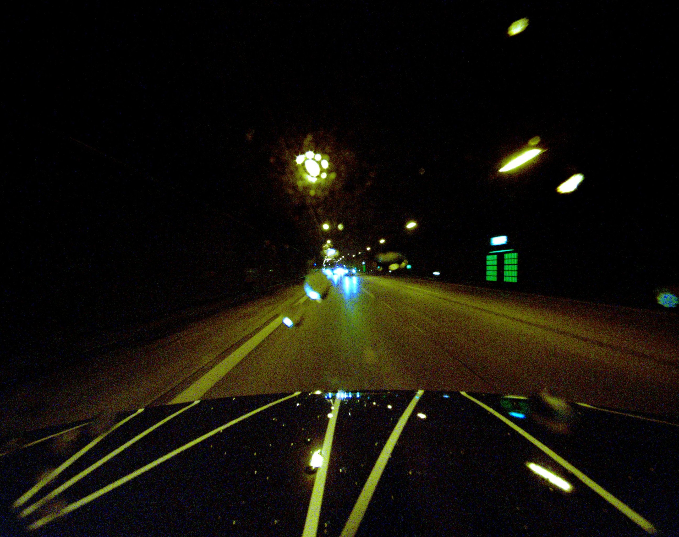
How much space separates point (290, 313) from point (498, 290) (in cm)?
1174

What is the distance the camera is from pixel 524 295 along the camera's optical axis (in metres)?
11.3

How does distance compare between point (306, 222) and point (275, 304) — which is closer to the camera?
point (275, 304)

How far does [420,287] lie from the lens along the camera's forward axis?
56.1 feet

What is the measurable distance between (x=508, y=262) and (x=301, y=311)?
43.5 feet

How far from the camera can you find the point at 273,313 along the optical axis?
924cm

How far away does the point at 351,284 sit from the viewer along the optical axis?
2262 cm

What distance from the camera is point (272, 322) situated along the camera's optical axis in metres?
7.68

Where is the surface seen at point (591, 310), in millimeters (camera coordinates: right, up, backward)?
(7996, -1261, -7595)

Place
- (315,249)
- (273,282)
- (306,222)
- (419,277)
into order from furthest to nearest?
(315,249) > (419,277) > (273,282) > (306,222)

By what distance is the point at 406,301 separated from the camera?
36.5 feet

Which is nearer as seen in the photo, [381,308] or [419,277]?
[381,308]

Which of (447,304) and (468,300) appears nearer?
(447,304)

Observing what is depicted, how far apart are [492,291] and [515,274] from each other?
7.09 ft

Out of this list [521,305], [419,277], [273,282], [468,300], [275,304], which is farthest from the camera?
[419,277]

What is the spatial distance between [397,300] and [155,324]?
30.6 feet

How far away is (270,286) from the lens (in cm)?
1945

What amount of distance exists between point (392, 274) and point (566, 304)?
107 ft

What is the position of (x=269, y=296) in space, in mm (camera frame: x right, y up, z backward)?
(-4580, -1605, -15313)

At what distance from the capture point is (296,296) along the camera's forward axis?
14748 millimetres

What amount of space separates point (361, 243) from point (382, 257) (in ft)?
66.7

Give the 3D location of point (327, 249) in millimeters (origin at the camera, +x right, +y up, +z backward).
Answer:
(-2606, 4148, -46253)

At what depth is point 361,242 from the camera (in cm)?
3283
